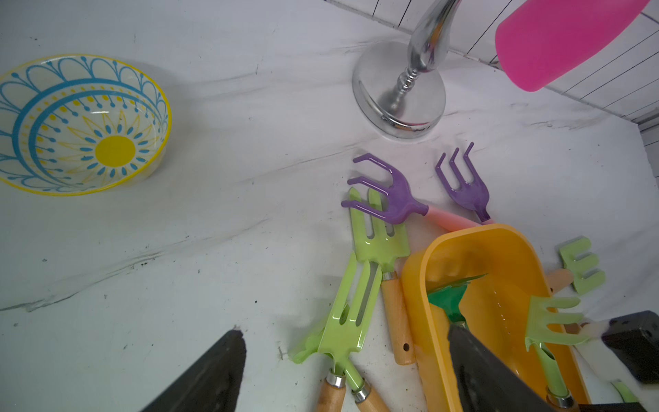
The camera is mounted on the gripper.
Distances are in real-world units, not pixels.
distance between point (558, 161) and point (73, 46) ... 711 mm.
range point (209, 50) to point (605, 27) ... 393 mm.
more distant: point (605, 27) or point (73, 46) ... Point (73, 46).
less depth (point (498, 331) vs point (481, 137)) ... Point (498, 331).
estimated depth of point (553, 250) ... 366 mm.
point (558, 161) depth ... 426 mm.
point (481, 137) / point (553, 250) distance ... 201 mm.
